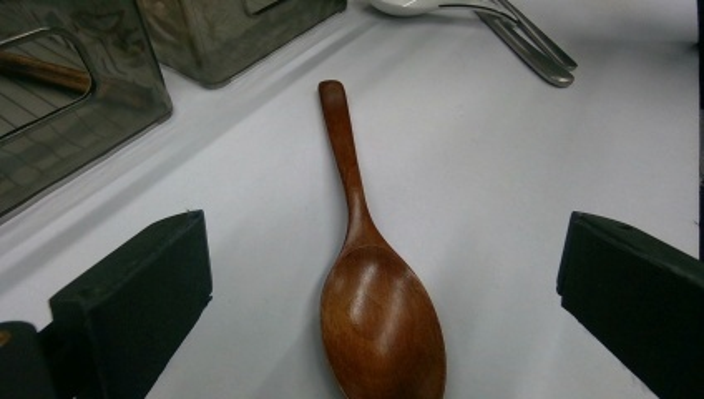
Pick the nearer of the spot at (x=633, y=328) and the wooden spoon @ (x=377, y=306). Of the spot at (x=633, y=328) and the wooden spoon @ (x=377, y=306), the one in front from the camera's view is the spot at (x=633, y=328).
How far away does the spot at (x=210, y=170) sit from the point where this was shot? The spot at (x=210, y=170) lies at roughly 17.9cm from the camera.
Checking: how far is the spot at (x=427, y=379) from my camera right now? The scene depth at the spot at (x=427, y=379) is 11.6cm.
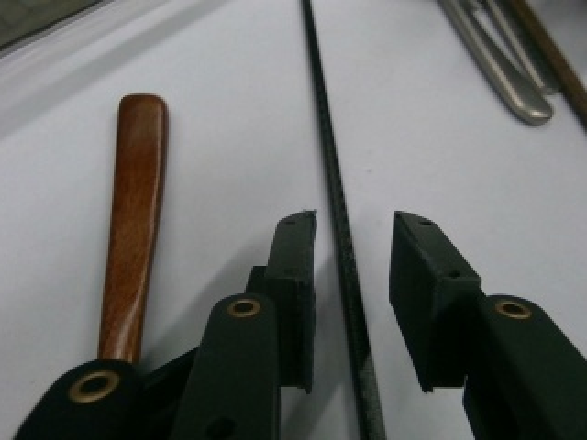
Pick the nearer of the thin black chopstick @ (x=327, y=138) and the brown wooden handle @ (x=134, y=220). Of the thin black chopstick @ (x=327, y=138) and the brown wooden handle @ (x=134, y=220), the one in front from the camera's view is the brown wooden handle.
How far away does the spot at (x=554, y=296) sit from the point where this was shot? The spot at (x=554, y=296) lies at roughly 13.0cm from the camera.
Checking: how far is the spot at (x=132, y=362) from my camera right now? The scene depth at the spot at (x=132, y=362) is 9.8cm.
